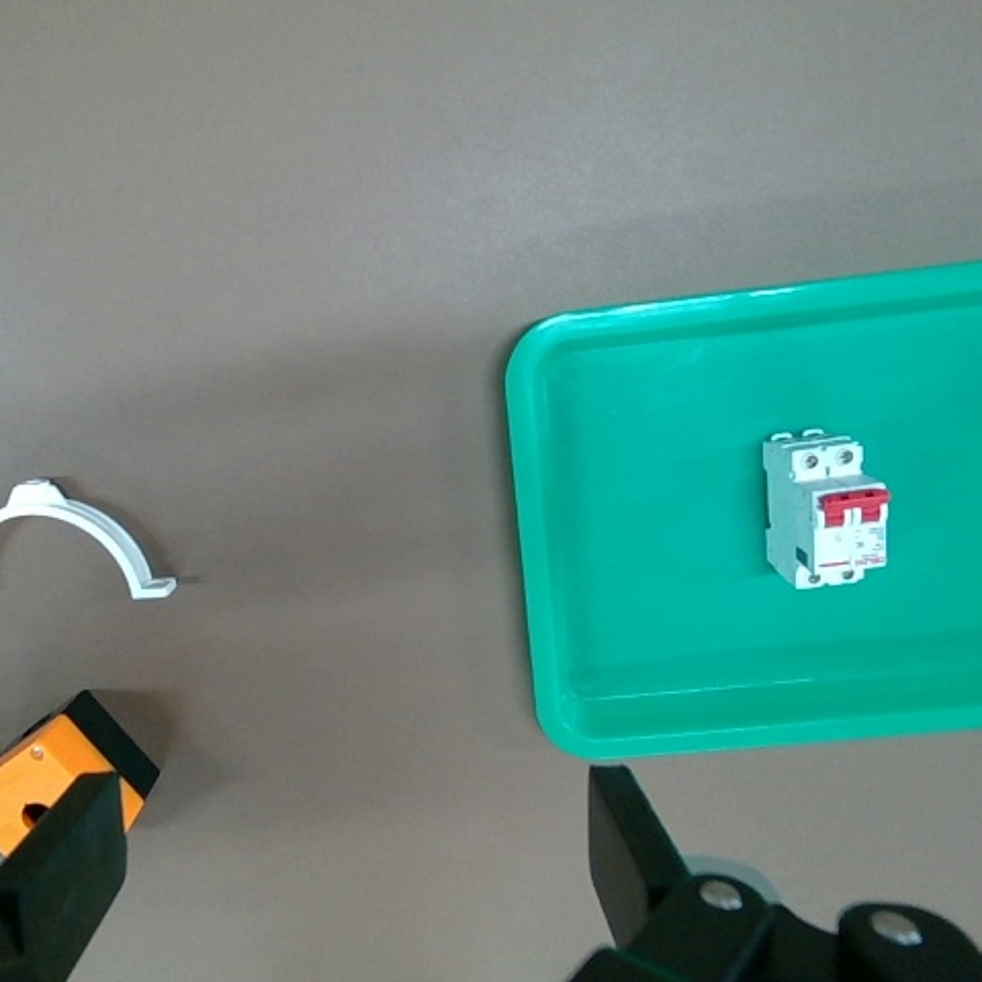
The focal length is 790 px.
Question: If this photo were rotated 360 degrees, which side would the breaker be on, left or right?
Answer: right

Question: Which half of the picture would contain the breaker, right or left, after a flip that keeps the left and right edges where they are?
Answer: right

